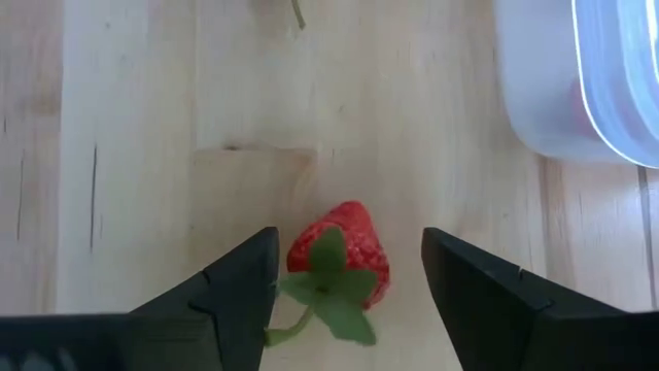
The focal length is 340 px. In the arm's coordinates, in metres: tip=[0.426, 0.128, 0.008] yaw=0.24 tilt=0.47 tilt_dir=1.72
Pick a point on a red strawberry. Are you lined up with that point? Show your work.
Red strawberry: at (341, 257)
Going straight down, the gripper lands at: (360, 243)
Offset right in the image ~ -0.007 m
Offset up in the image ~ -0.003 m
Image right, in the arm's axes = (cos(yaw), sin(yaw)) = (cos(0.24), sin(0.24)) = (0.971, 0.238)
Image up, in the arm's axes = (-sin(yaw), cos(yaw)) = (-0.238, 0.971)
Move = offset right * image right + offset up * image up = -0.007 * (0.971, 0.238) + (-0.003) * (-0.238, 0.971) = (-0.006, -0.005) m
Goal = tip + move = (0.426, 0.128) + (-0.006, -0.005) = (0.420, 0.123) m
Distance to move = sqrt((-0.006)**2 + (-0.005)**2) = 0.008 m
Lined up (within 0.02 m)? 0.008 < 0.02, so yes
